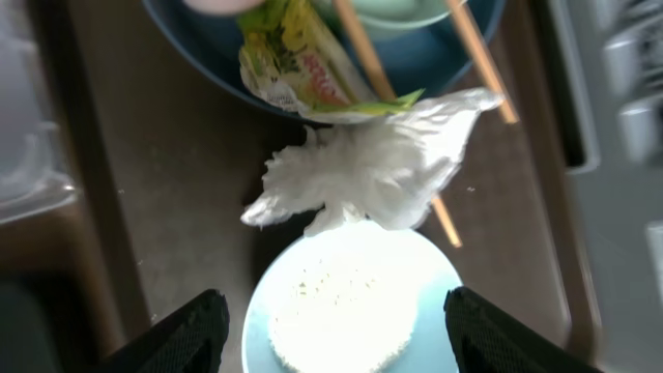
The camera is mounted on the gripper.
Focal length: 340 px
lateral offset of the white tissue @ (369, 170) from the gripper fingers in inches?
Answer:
0.7 inches right
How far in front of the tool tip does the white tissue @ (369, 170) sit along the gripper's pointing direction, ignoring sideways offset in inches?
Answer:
2.9 inches
